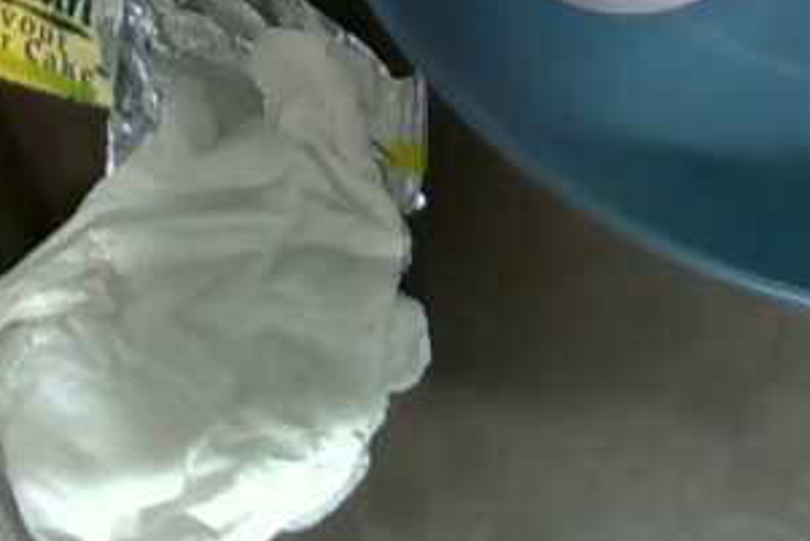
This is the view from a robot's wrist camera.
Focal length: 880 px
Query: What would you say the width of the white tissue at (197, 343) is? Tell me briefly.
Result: About 8.5cm, judging by the image.
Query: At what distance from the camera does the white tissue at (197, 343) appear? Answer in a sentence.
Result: The camera is 15.1cm from the white tissue at (197, 343).
